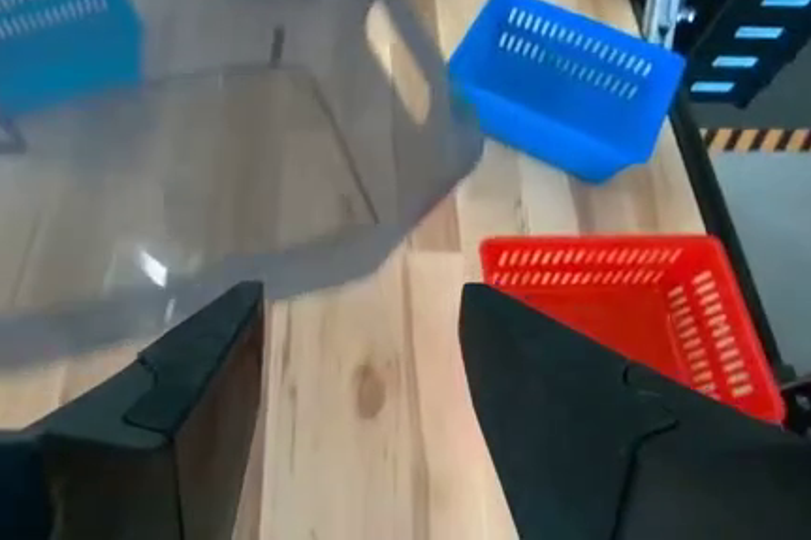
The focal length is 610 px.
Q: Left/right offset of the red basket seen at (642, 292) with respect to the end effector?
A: I'd say 215 millimeters right.
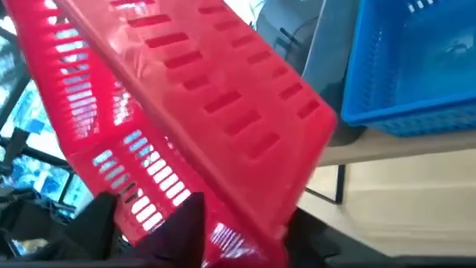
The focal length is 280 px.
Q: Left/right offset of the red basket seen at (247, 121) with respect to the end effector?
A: I'd say 2 millimeters right.
